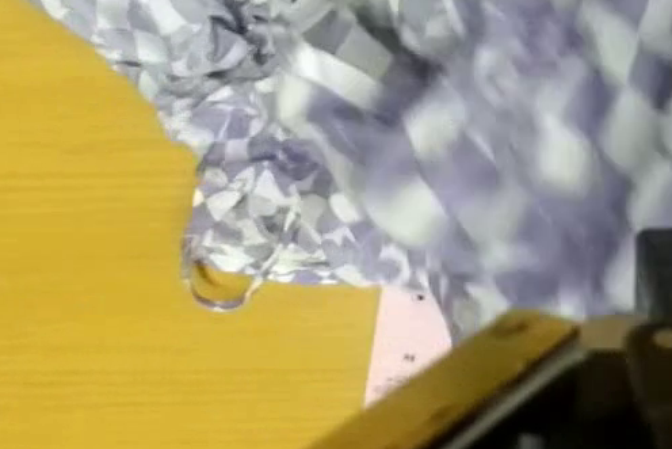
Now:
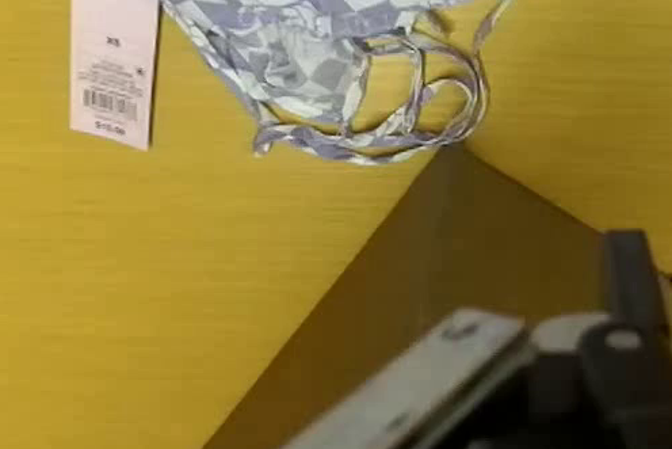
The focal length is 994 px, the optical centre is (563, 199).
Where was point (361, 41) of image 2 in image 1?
hidden
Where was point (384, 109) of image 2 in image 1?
hidden
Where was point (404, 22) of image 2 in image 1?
out of view
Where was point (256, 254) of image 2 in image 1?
out of view
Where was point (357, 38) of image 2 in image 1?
hidden
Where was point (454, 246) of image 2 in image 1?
out of view
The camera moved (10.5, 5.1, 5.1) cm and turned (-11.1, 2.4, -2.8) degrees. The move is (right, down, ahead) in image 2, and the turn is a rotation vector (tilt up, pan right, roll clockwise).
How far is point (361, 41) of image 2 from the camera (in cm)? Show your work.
Same point in image 1: hidden, so can't triangulate
Depth by eye ≈ 44.2 cm
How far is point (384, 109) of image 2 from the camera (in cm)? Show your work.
Same point in image 1: hidden, so can't triangulate
Depth by eye ≈ 46.7 cm
